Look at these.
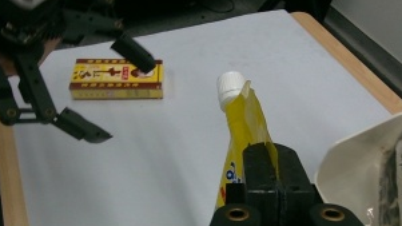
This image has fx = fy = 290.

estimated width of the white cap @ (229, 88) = 0.8 inches
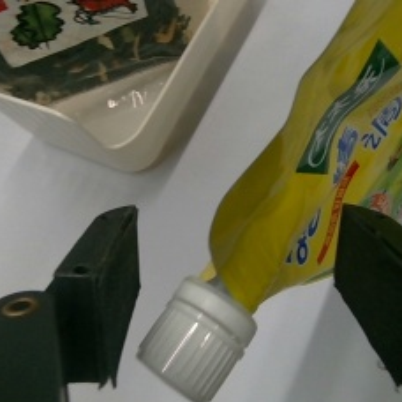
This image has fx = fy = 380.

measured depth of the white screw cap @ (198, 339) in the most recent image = 3.1 inches
